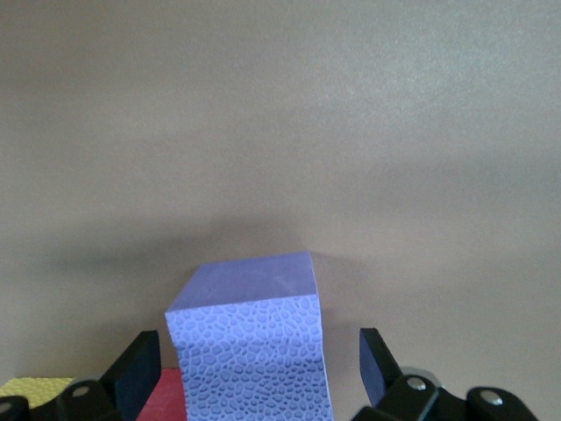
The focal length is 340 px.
**Question:** Measure the sideways offset of the purple cube near [250, 342] from the jaws.
**Answer:** left 0.2 cm

